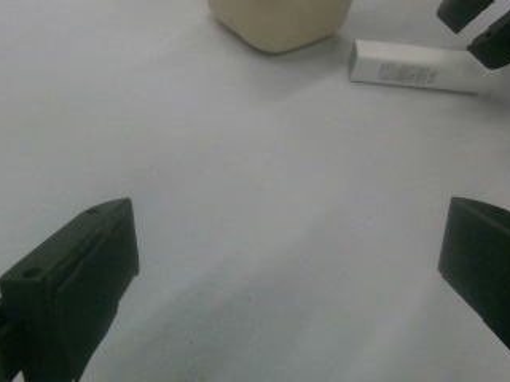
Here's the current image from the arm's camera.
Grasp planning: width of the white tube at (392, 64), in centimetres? 2.3 centimetres
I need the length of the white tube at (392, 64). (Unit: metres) 0.091 metres
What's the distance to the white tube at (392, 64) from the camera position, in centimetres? 21.0 centimetres
